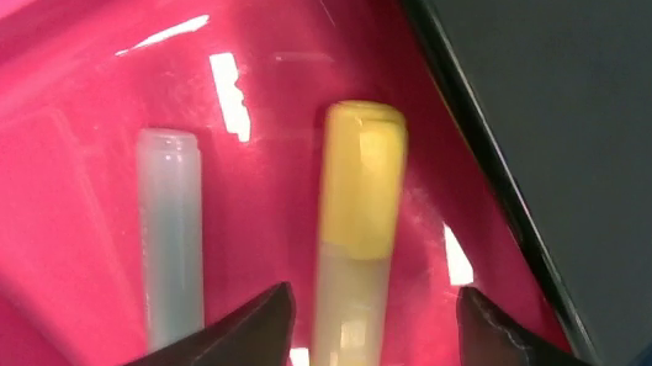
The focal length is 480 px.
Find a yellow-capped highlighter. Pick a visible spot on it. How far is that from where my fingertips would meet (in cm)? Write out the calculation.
Where the fingertips would meet: pixel (374, 295), depth: about 14.9 cm
Yellow-capped highlighter: pixel (351, 344), depth: about 14.9 cm
Ahead = object depth - fingertip depth = 14.9 - 14.9 = 0.0 cm
Right of the fingertips: about -0.7 cm
Down from the fingertips: about 1.5 cm
Total distance = sqrt(ahead^2 + right^2 + down^2) = sqrt(0.0^2 + (-0.7)^2 + 1.5^2) = 1.7 cm
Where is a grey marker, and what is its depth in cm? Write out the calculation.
Position in the image: (169, 253)
Opposite edges: (141, 239), (202, 238)
Span in the image = sqrt((202 - 141)^2 + (239 - 238)^2) = 61 px
Real span: about 1.6 cm
Distance = focal length * real span / span in the image = 480 * 1.6 / 61 = 12.6 cm
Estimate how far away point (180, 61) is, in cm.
13.1
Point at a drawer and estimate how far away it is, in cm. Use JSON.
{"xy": [74, 123], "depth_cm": 12.9}
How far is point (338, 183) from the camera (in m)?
0.135
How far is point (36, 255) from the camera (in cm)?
13.6
